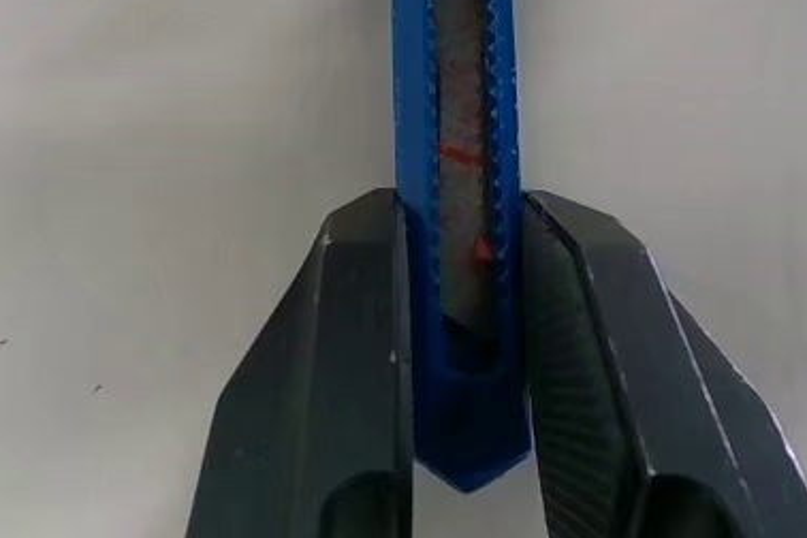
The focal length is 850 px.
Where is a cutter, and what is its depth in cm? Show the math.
Position in the image: (455, 77)
Edge pixels: (393, 73), (514, 68)
Span in pixels = sqrt((514 - 393)^2 + (73 - 68)^2) = 121 px
True span ≈ 1.5 cm
Depth = focal length * true span / span in pixels = 850 * 1.5 / 121 = 10.5 cm
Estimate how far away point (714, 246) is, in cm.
11.3
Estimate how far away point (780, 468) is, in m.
0.061
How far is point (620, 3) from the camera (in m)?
0.118
